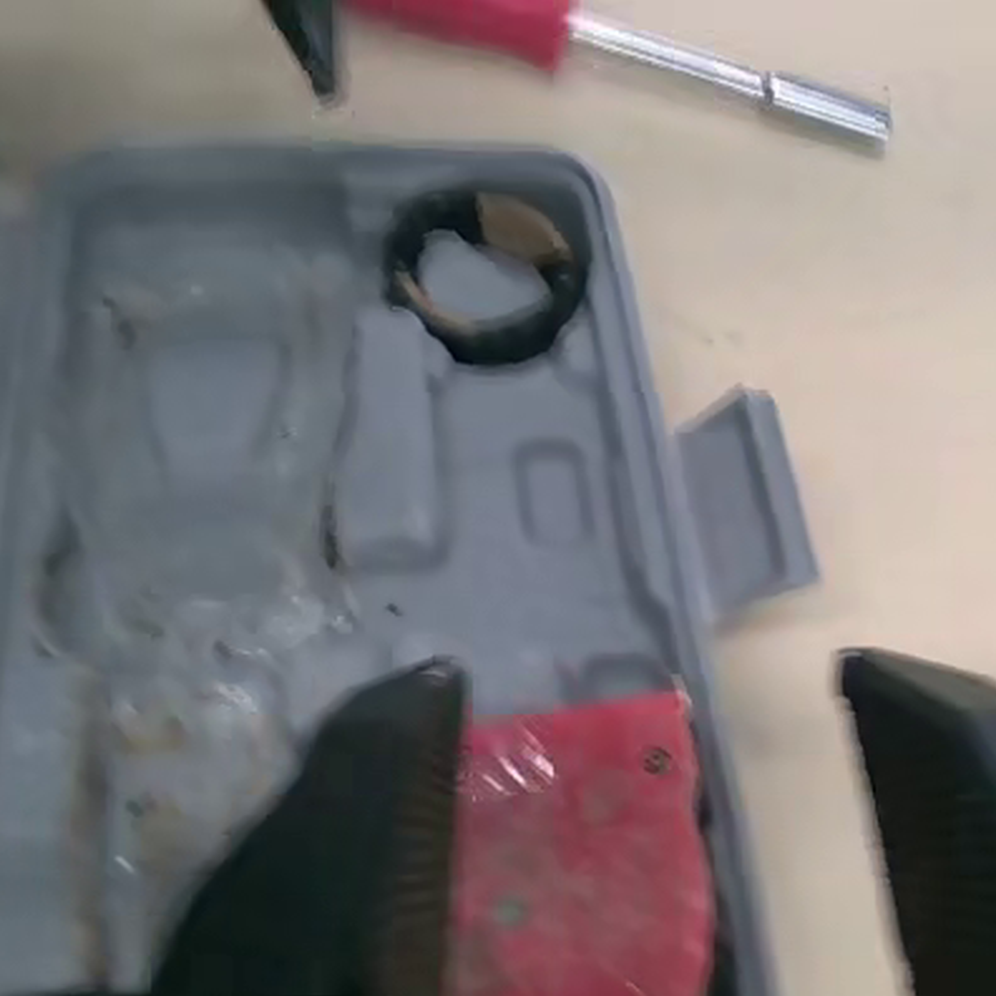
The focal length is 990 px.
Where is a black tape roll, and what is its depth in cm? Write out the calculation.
Location: (499, 222)
Edge pixels: (409, 204), (556, 338)
Apparent size = √((556 − 409)² + (338 − 204)²) = 199 px
True size ≈ 4.5 cm
Distance from the camera = focal length × true size ÷ apparent size = 990 × 4.5 ÷ 199 = 22.4 cm
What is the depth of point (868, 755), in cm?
9.1
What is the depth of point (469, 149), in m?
0.22
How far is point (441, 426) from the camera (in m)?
0.21
